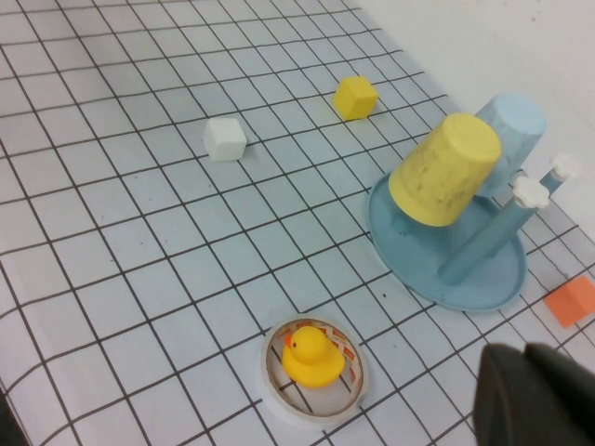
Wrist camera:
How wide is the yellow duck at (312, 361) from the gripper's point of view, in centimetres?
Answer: That'd be about 5 centimetres.
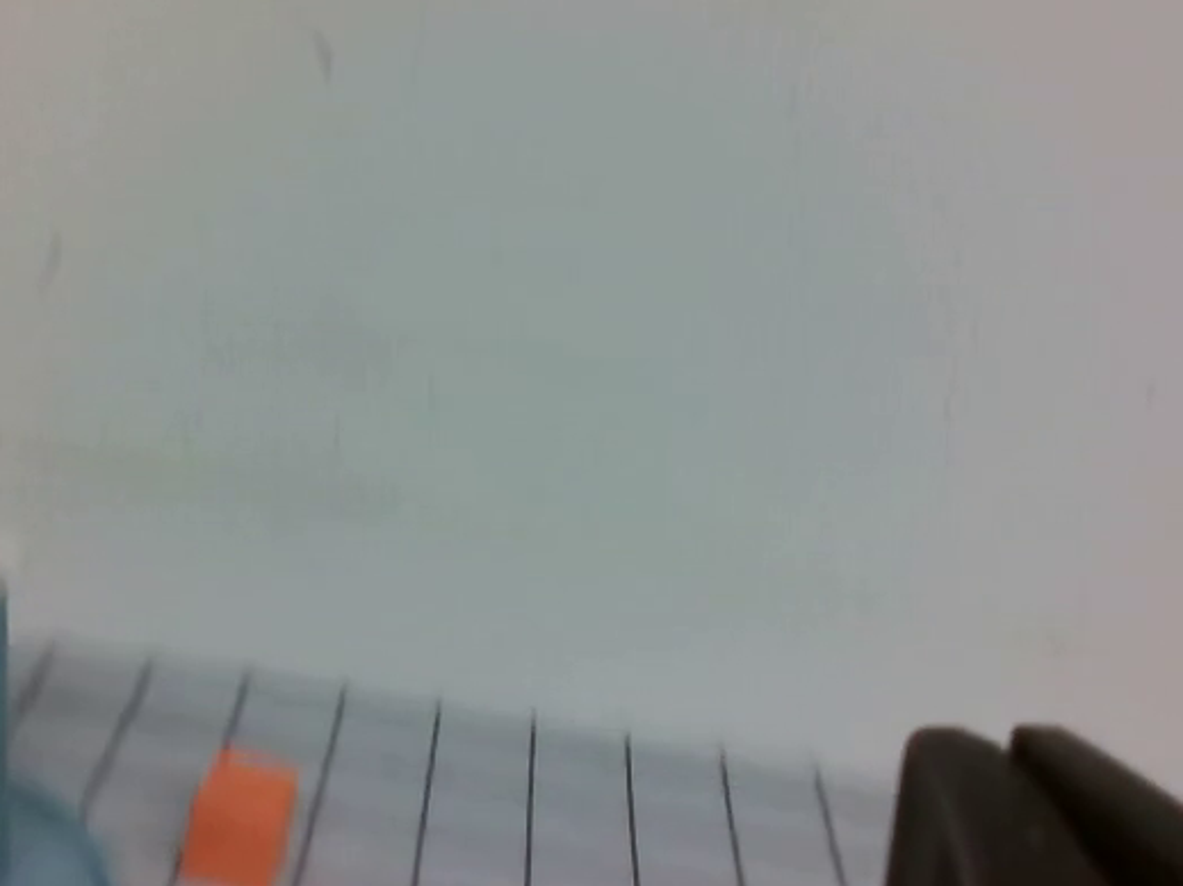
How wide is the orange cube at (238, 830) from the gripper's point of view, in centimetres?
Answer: That'd be about 4 centimetres.
